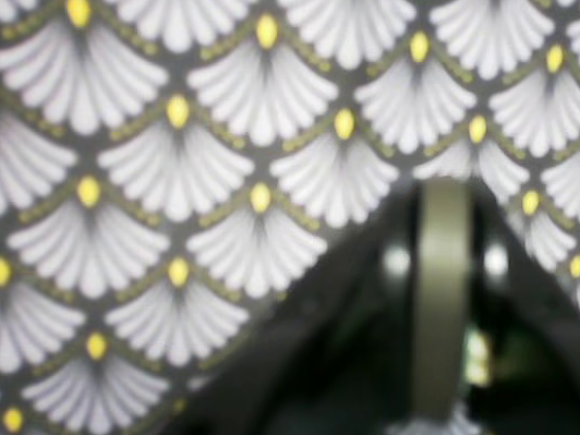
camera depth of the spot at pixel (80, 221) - 15 cm.
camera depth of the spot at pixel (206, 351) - 16 cm.
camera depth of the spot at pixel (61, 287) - 16 cm.
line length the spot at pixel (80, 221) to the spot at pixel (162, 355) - 4 cm.
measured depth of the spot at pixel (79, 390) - 17 cm.
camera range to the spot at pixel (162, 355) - 16 cm.
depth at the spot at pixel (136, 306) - 16 cm.
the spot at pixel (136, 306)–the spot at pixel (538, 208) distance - 11 cm.
